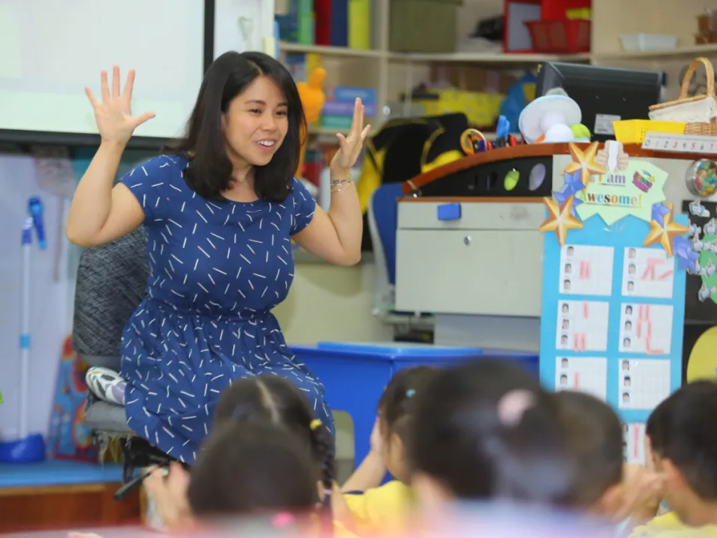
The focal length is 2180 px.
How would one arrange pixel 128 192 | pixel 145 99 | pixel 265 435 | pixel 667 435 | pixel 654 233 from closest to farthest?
pixel 265 435, pixel 667 435, pixel 128 192, pixel 654 233, pixel 145 99

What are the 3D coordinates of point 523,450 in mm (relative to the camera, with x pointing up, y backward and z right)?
(-126, -1507, 114)

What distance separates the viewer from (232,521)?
1.61 m

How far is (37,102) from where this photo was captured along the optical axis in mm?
5372

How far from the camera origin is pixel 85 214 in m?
3.62

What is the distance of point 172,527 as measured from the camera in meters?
2.22

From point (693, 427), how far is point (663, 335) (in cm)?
185

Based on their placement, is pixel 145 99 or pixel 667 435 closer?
pixel 667 435

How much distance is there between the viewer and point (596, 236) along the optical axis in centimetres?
444

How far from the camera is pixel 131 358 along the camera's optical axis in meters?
3.95

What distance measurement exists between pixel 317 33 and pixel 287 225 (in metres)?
4.75

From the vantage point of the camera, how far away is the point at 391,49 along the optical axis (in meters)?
8.84

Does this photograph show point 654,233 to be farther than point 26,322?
No

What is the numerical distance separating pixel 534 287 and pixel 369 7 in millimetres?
4488

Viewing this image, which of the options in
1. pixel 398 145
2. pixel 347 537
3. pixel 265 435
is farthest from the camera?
pixel 398 145

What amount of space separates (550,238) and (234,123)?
753 mm

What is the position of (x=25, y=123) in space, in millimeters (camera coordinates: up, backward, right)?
(353, -5298, -811)

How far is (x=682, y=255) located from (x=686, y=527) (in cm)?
202

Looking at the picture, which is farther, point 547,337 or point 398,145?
point 398,145

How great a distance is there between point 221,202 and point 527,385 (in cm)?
241

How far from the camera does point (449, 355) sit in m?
4.46

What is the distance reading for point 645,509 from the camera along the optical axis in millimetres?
3177

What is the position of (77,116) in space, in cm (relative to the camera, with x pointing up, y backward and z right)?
(38, -544, -70)
